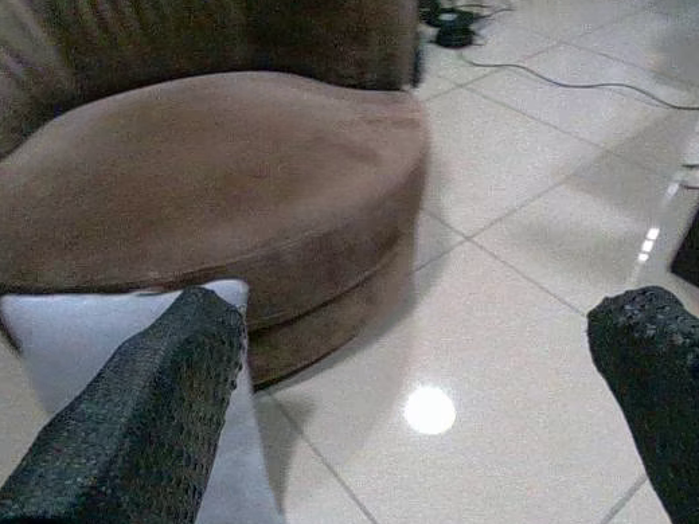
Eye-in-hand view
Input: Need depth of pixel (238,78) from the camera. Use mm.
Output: 971 mm
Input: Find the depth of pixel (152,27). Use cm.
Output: 95.4 cm
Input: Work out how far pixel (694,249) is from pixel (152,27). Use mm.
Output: 1053 mm
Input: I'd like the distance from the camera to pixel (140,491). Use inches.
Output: 2.5 in
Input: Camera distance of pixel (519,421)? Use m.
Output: 0.846 m
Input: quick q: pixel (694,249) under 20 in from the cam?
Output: no
